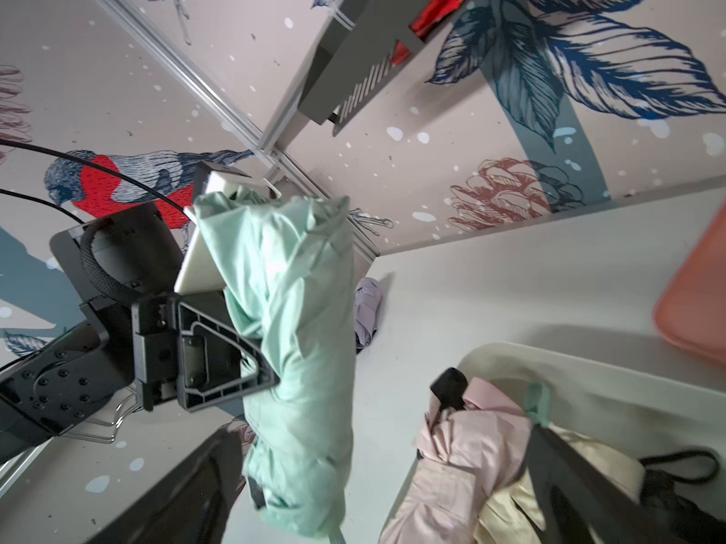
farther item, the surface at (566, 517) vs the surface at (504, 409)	surface at (504, 409)
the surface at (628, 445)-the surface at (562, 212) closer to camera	surface at (628, 445)
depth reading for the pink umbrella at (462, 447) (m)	0.255
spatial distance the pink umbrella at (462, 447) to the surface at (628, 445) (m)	0.147
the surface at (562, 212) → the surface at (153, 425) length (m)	0.902
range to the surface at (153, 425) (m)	0.684
